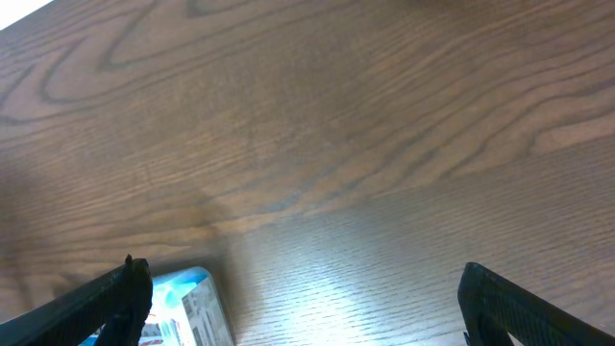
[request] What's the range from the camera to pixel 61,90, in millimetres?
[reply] roughly 401 mm
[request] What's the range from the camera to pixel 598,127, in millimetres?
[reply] roughly 263 mm
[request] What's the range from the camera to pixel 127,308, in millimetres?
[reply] roughly 84 mm
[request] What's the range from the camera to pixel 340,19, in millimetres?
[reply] roughly 310 mm
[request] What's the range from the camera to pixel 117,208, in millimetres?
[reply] roughly 390 mm
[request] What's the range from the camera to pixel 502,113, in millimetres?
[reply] roughly 280 mm
